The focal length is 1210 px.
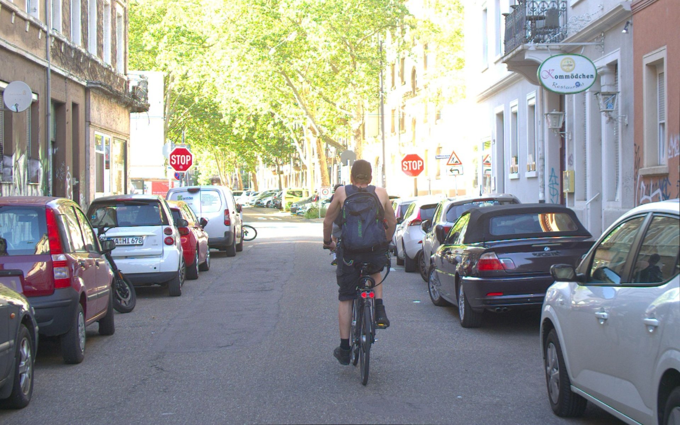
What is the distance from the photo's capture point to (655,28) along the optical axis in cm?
2014

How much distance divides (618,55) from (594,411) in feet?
51.0

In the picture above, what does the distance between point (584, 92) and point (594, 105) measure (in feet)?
8.75

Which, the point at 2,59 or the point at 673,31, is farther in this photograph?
the point at 2,59

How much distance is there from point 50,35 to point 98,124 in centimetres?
608

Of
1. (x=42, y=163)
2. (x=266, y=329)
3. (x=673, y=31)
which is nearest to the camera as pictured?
(x=266, y=329)

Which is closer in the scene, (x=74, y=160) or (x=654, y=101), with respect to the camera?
(x=654, y=101)

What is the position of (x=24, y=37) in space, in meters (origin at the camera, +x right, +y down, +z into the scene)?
(-6.66, -3.61, 25.79)

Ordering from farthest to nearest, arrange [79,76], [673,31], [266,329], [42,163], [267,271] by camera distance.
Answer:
[79,76] → [42,163] → [267,271] → [673,31] → [266,329]

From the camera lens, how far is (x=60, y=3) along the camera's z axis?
29260 mm

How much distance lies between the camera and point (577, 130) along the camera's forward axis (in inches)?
1039

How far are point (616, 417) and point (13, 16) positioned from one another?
2026cm

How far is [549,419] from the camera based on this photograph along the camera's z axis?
840 centimetres

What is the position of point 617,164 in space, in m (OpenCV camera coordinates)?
(5.28, -0.82, 22.89)

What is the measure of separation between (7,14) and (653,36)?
12.6 meters

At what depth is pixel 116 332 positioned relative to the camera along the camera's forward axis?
1321 cm

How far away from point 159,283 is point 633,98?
9.20m

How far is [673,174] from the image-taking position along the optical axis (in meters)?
19.1

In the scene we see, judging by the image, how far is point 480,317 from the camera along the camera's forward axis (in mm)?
13572

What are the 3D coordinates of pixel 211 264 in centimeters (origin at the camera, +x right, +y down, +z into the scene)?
(-256, 114, 2463)

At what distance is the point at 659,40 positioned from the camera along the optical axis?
19910mm

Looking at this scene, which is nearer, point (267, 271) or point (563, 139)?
point (267, 271)

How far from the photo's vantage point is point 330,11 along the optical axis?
62.3 meters
